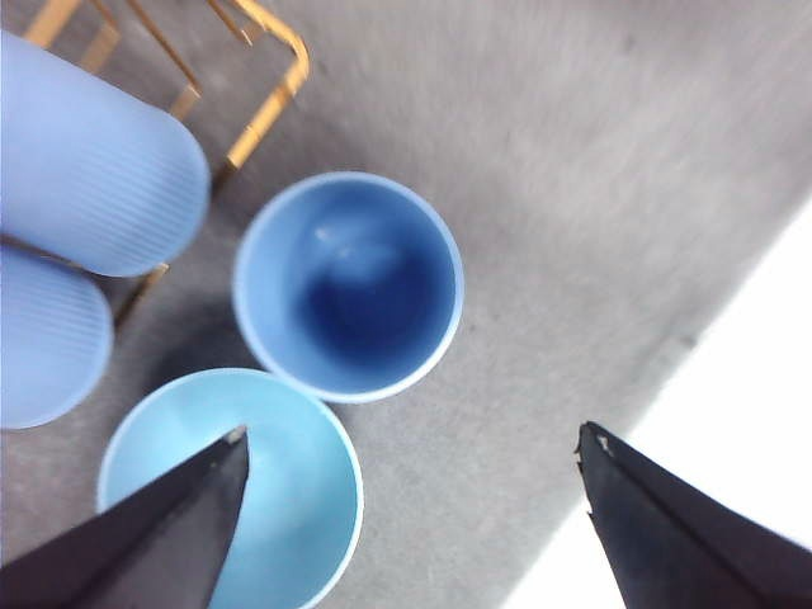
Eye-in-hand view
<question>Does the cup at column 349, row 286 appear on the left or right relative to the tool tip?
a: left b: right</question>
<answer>a</answer>
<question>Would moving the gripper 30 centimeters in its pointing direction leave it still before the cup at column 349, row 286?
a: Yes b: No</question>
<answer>b</answer>
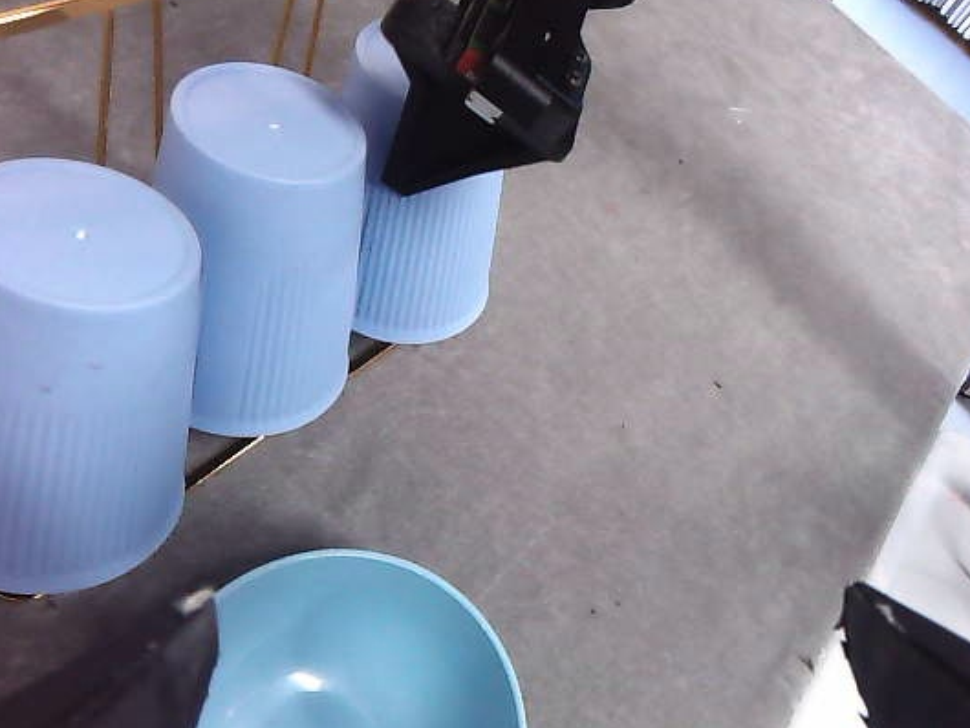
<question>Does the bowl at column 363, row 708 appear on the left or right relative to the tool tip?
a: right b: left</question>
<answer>b</answer>
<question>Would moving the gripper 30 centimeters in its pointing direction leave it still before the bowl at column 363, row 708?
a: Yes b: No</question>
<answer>b</answer>
